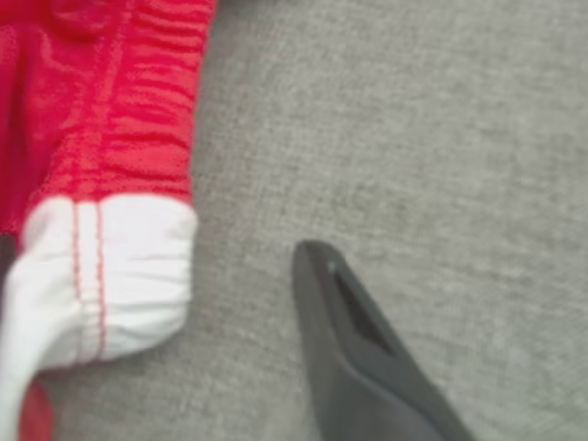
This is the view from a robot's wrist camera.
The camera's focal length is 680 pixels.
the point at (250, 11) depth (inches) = 5.4
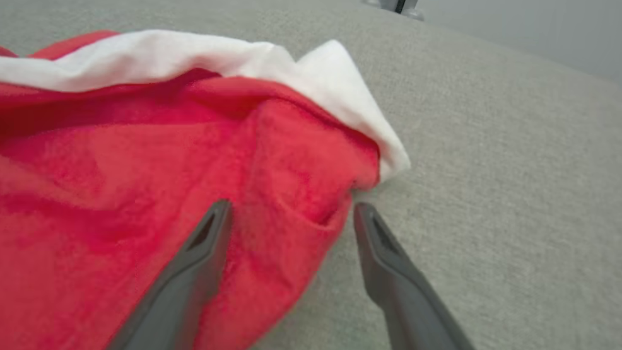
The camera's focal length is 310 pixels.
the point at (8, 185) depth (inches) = 3.9
